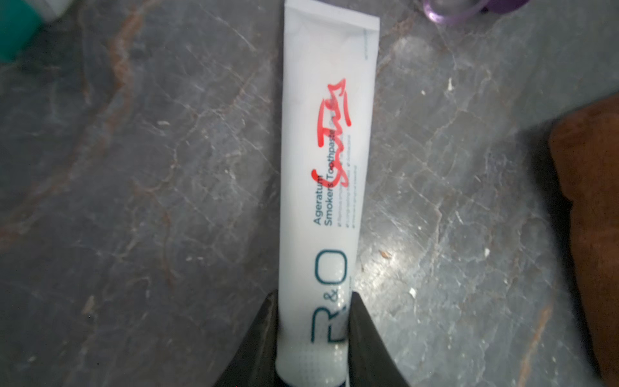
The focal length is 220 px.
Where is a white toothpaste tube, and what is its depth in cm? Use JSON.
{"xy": [329, 35], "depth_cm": 10.1}
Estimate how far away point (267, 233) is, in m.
0.101
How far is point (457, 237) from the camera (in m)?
0.123
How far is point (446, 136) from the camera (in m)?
0.125
